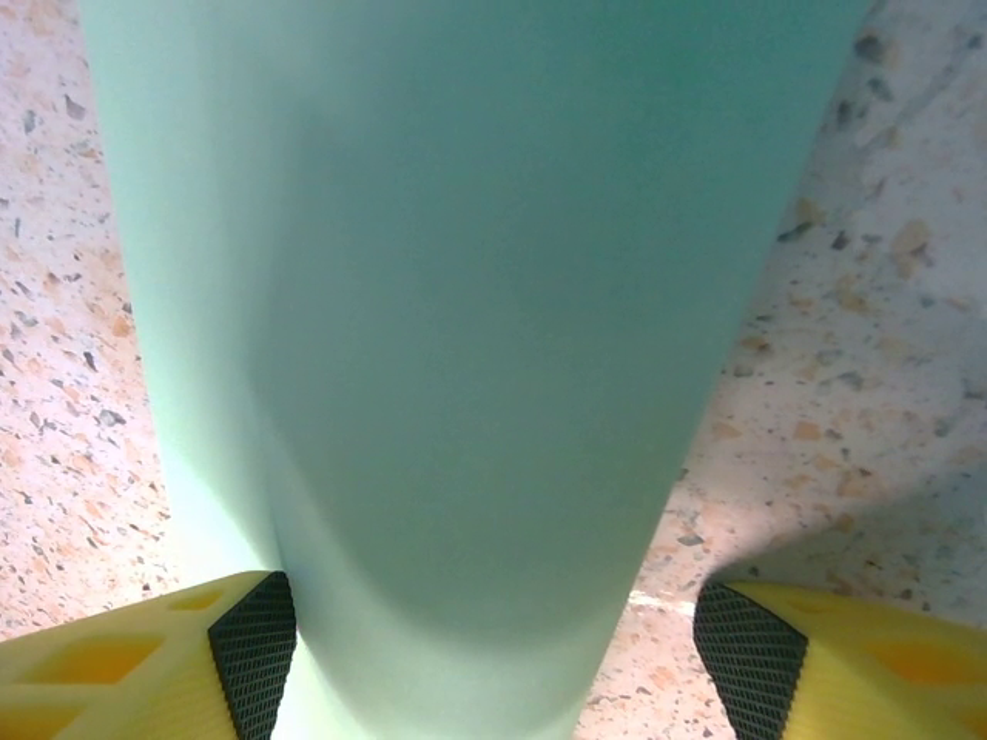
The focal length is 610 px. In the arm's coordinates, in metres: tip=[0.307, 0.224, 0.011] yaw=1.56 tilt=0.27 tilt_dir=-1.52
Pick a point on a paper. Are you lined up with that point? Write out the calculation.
Paper: at (463, 309)
Spot straight below the gripper: (511, 580)
Gap right in the picture ≈ -0.006 m
Gap up in the picture ≈ 0.046 m
Picture right, in the arm's axes = (cos(yaw), sin(yaw)) = (cos(1.56), sin(1.56)) = (0.011, 1.000)
Picture up, in the arm's axes = (-sin(yaw), cos(yaw)) = (-1.000, 0.011)
Move = gap right · picture right + gap up · picture up = -0.006 · (0.011, 1.000) + 0.046 · (-1.000, 0.011) = (-0.046, -0.005) m
Goal = tip + move = (0.307, 0.224) + (-0.046, -0.005) = (0.261, 0.219) m
Length of the move = √((-0.046)² + (-0.005)²) = 0.046 m
Lined up (within 0.02 m)? 0.046 ≥ 0.02, so no
